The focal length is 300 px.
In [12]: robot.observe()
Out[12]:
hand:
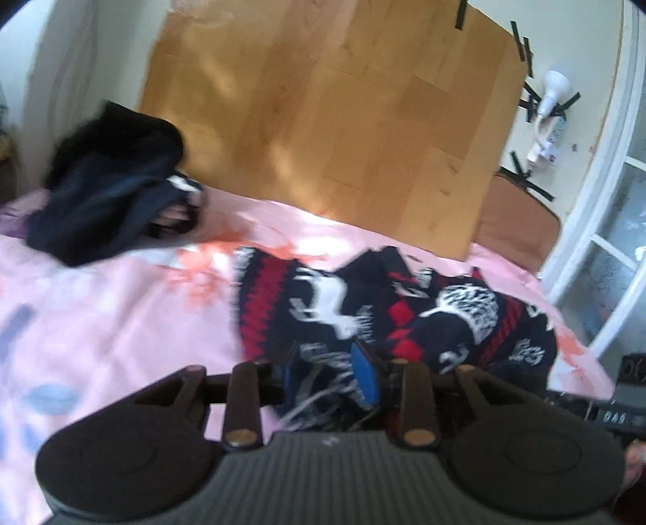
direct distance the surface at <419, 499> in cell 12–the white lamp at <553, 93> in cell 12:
85.0cm
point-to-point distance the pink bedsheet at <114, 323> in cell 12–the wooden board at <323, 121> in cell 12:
50.3cm
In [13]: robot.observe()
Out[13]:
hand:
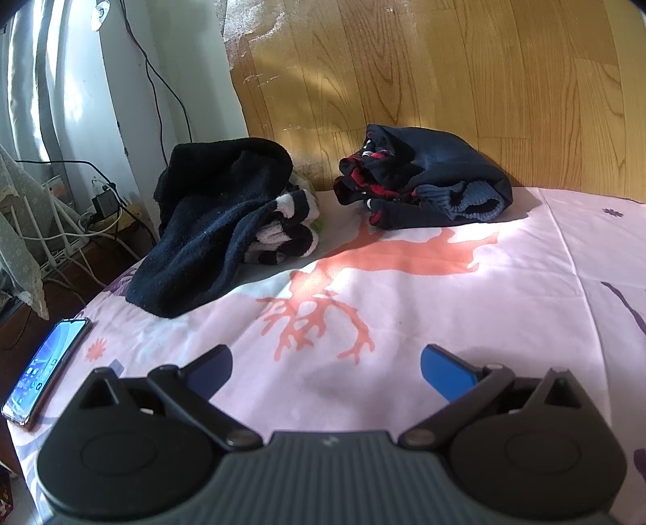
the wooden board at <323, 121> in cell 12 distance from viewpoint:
54.0cm
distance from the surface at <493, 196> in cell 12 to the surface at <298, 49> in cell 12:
55.5cm
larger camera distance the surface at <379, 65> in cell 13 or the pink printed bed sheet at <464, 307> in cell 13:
The surface at <379, 65> in cell 13
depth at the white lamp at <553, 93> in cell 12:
49.0cm
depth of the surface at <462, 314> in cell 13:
15.0cm
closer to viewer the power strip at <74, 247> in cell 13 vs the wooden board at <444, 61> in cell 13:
The wooden board
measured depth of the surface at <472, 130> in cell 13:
31.4cm
